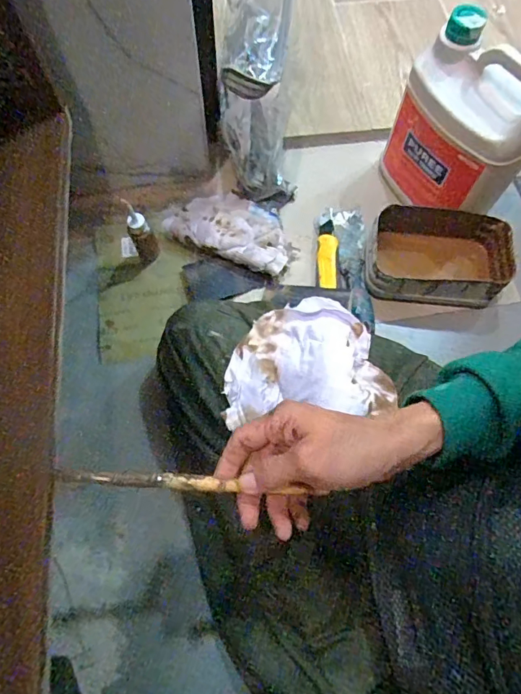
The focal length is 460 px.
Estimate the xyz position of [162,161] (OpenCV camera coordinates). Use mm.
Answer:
(-146, -277, 669)

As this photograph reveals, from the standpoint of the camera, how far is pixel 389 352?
1.513ft

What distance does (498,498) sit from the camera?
1.152 feet

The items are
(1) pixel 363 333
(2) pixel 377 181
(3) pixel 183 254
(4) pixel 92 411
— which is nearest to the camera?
(1) pixel 363 333

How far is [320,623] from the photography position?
468 mm

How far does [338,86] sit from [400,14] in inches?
9.36

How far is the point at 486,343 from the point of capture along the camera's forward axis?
630 mm

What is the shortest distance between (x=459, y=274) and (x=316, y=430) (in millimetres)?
444

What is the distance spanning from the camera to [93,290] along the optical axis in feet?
2.157

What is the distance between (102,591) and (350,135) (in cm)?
73.9

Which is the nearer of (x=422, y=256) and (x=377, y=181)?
(x=422, y=256)

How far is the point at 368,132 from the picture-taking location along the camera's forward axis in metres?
0.748

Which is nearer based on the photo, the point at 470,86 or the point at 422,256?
the point at 470,86

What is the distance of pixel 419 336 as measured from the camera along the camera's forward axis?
63.7 cm

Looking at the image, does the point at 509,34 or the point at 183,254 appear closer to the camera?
the point at 183,254

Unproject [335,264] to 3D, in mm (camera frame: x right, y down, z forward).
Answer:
(105, -118, 646)

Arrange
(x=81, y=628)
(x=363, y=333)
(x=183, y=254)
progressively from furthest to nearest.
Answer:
(x=183, y=254)
(x=81, y=628)
(x=363, y=333)

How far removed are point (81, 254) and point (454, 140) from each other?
52.4cm

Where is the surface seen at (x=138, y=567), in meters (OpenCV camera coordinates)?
(-0.140, 0.251, 0.549)

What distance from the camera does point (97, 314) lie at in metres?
0.646

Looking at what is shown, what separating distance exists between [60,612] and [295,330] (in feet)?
1.324

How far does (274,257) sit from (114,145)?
0.273m

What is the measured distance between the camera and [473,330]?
0.640 metres
